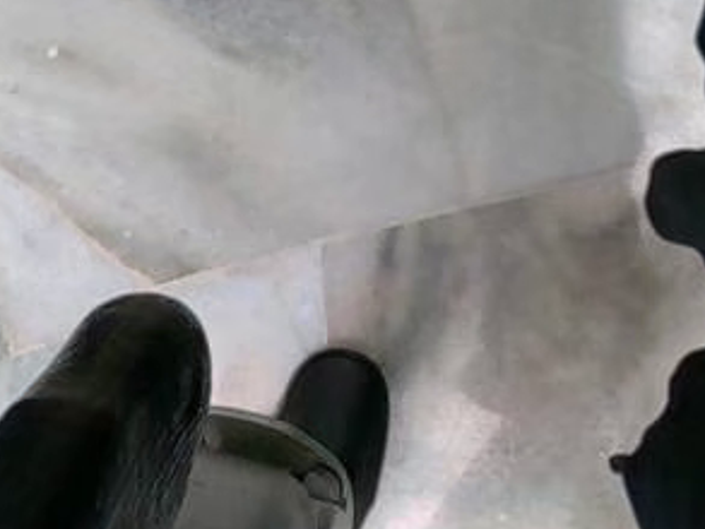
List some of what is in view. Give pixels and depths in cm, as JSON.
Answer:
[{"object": "marble floor", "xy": [222, 1], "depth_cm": 62.4}]

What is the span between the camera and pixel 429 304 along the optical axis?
61.7 cm

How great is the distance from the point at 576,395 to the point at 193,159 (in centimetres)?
28.7

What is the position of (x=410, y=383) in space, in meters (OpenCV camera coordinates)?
(0.037, 0.076, 0.620)

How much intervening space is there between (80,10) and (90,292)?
0.603ft

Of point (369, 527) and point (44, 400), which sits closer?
point (44, 400)

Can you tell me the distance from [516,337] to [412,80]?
0.578 feet

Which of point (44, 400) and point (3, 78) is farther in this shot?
point (3, 78)

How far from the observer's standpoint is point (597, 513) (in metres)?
0.61

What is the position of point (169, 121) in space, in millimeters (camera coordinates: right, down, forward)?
(-119, -93, 629)

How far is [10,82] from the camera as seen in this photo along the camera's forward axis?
636 millimetres

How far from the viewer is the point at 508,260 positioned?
0.61m

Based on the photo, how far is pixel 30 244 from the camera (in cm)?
63.9

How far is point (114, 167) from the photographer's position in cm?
63.3

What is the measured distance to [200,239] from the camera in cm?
62.9

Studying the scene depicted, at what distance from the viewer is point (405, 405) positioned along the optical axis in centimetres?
62.1

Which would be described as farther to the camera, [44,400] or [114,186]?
[114,186]

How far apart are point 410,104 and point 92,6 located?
0.22 metres
